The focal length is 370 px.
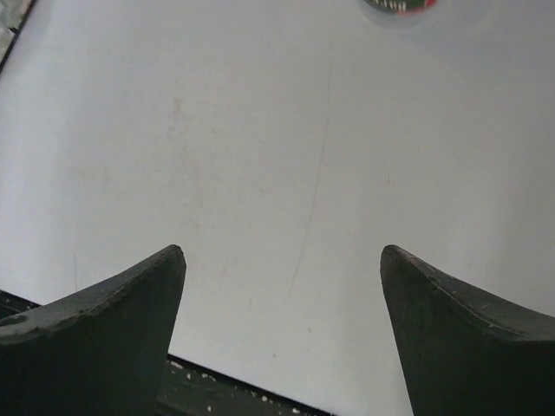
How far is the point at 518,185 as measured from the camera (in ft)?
1.073

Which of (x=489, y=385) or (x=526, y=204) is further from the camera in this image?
(x=526, y=204)

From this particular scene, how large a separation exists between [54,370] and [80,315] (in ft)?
0.049

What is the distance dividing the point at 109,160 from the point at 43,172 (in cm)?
9.3

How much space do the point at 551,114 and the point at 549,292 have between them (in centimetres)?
15.6

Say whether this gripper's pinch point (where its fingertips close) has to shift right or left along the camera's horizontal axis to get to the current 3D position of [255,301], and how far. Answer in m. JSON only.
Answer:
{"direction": "left", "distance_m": 0.024}

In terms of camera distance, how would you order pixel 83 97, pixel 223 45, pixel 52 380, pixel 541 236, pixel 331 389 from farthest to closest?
pixel 83 97 → pixel 223 45 → pixel 331 389 → pixel 541 236 → pixel 52 380

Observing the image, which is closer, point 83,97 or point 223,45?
point 223,45

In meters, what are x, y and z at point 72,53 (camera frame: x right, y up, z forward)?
(-0.248, 0.187, 0.451)

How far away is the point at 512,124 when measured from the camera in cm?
33.1

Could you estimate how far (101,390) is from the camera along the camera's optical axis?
8.5cm

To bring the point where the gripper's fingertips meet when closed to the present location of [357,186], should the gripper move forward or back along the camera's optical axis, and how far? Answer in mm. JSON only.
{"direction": "forward", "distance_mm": 212}

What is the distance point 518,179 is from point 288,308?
243 millimetres

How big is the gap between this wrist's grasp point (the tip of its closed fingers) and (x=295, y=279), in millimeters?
229

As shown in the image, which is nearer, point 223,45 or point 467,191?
point 467,191

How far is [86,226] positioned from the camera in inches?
17.04

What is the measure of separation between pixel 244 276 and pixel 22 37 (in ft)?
1.361

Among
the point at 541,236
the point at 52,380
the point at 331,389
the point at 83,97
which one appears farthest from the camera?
the point at 83,97

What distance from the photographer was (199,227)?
0.399 metres

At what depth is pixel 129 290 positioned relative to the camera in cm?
10.0

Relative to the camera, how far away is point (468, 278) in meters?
0.333

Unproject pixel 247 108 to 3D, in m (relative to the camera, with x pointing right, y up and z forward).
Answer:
(-0.031, 0.104, 0.393)

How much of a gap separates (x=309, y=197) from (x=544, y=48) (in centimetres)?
25.0

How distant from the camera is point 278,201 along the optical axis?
14.93 inches

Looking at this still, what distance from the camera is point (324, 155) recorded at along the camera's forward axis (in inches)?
14.59

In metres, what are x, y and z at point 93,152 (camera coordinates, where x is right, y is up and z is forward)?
(-0.215, 0.065, 0.436)

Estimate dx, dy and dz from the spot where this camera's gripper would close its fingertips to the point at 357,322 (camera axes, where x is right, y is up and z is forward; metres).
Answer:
(0.075, -0.092, 0.205)
